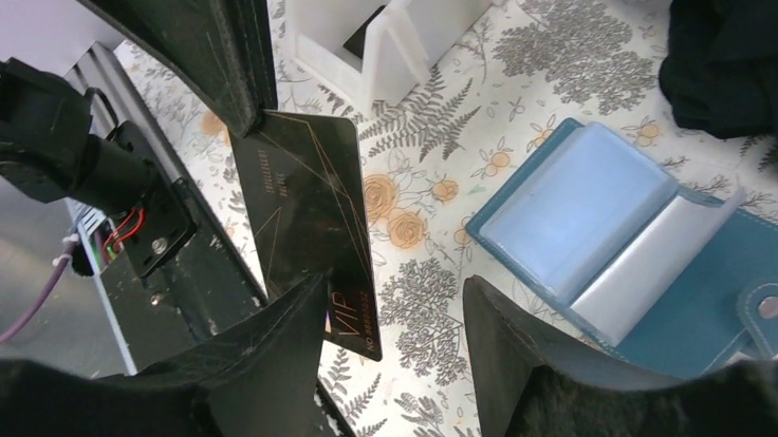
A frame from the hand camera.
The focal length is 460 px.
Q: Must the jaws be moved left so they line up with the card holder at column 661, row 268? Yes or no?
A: No.
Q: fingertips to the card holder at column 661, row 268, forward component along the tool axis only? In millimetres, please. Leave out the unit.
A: 55
